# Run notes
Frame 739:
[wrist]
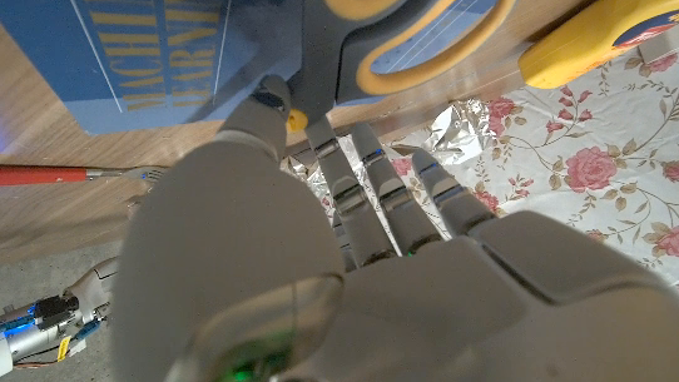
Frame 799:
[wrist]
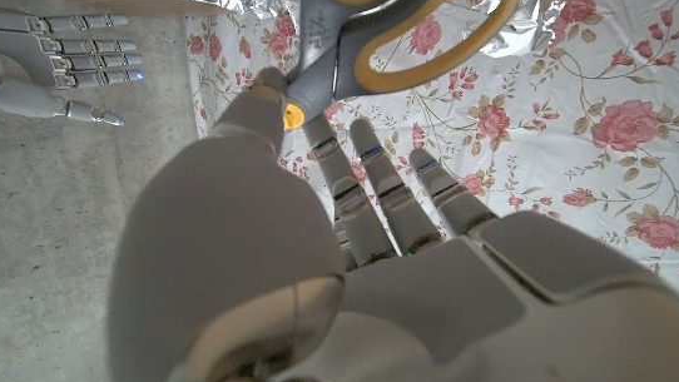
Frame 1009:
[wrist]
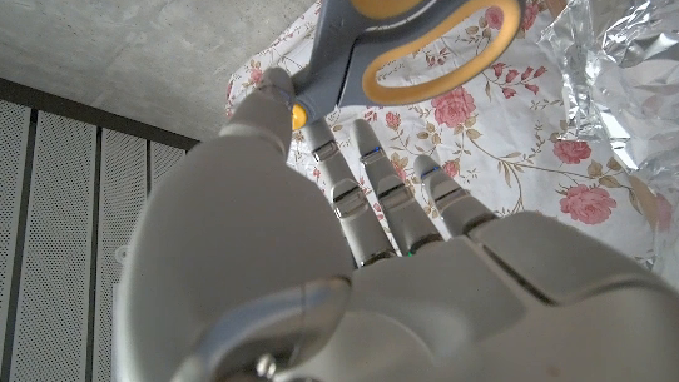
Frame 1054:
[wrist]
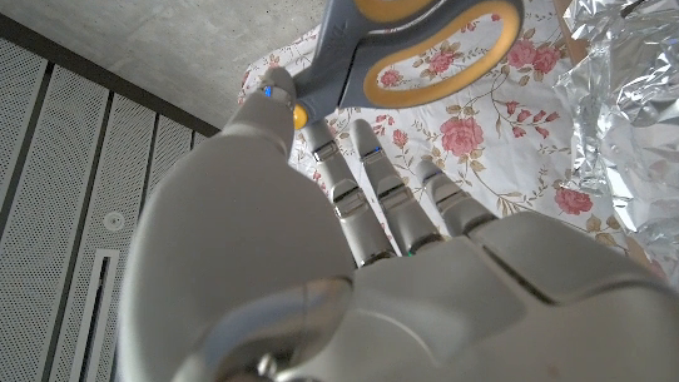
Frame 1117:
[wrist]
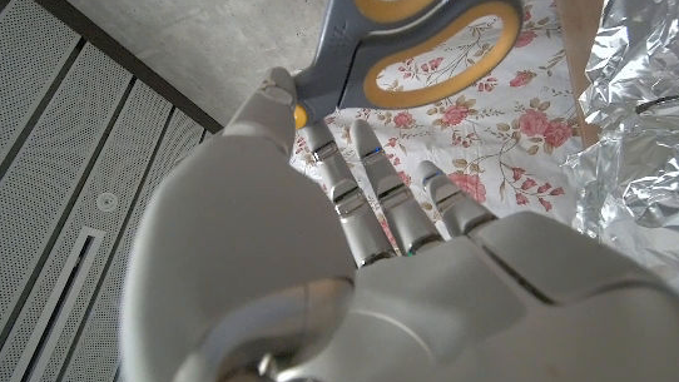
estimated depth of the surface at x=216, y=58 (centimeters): 120.1
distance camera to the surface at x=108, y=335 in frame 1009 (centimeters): 103.4
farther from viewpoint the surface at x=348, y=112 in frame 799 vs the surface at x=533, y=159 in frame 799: surface at x=348, y=112 in frame 799
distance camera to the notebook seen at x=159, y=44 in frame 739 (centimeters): 12.2
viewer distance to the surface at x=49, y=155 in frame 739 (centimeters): 23.0
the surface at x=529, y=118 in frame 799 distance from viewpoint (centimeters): 53.2
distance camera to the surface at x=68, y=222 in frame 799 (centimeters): 75.0
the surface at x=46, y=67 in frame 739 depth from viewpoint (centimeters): 11.4
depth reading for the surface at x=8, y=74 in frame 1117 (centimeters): 91.5
